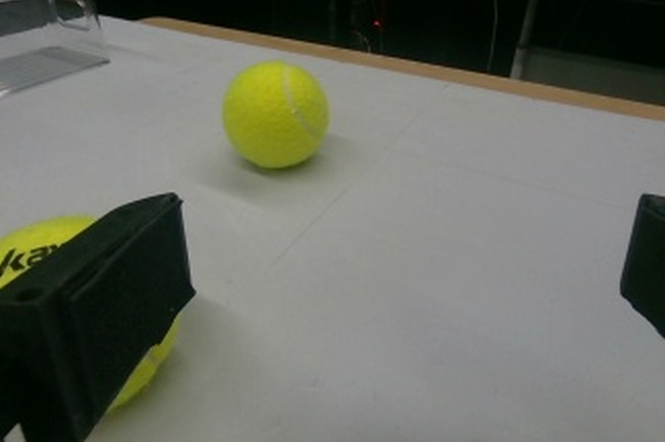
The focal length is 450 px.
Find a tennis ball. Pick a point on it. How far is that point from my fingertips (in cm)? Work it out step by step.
Where the fingertips would meet: at (402, 230), depth ~ 11.2 cm
Tennis ball: at (277, 109), depth ~ 24.8 cm
Forward = object depth - fingertip depth = 24.8 - 11.2 = 13.6 cm
Right of the fingertips ~ -5.9 cm
Down from the fingertips ~ -5.8 cm
Distance = sqrt(forward**2 + right**2 + down**2) = sqrt(13.6**2 + (-5.9)**2 + (-5.8)**2) = 15.9 cm
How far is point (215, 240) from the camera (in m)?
0.231
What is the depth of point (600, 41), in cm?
137.5
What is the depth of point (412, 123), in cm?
34.8
